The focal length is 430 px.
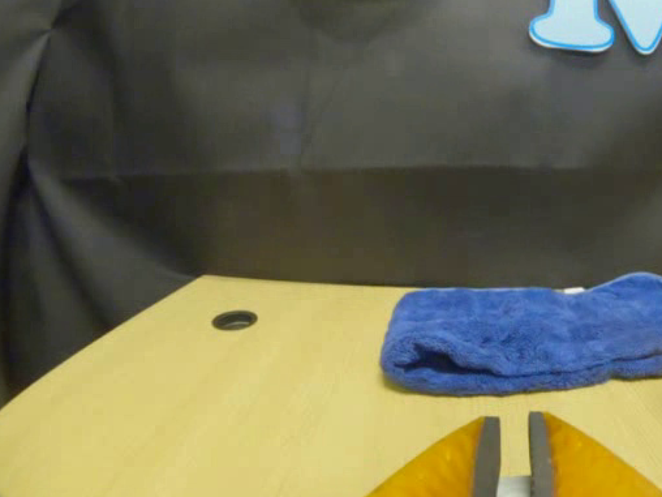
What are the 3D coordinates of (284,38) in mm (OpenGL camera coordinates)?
(-98, 333, -543)

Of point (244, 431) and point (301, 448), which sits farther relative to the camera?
point (244, 431)

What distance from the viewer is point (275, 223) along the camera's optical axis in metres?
0.624

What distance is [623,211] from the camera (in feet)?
1.576

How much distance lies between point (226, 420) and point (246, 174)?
1.294 ft

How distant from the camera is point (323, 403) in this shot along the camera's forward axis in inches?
13.52

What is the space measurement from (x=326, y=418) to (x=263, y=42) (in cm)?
54.6

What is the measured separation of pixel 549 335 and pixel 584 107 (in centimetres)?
36.9

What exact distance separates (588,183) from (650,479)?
0.455m

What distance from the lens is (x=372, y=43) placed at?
0.520 metres

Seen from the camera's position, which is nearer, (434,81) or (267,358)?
(267,358)

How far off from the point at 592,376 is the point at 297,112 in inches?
20.30

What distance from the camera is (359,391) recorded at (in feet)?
1.173

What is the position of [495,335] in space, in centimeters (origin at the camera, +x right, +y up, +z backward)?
(15.2, -9.7, -36.8)

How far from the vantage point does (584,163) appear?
1.577ft

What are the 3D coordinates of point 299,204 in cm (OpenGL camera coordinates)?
(-4.8, 7.0, -60.3)

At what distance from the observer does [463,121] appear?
51.5cm

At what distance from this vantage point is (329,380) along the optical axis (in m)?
0.382

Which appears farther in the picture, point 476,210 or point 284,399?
point 476,210

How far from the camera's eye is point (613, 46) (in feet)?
1.398

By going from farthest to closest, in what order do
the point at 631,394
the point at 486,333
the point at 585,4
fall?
the point at 585,4 → the point at 486,333 → the point at 631,394

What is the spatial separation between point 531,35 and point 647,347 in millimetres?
484

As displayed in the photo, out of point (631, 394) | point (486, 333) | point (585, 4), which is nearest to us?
point (631, 394)
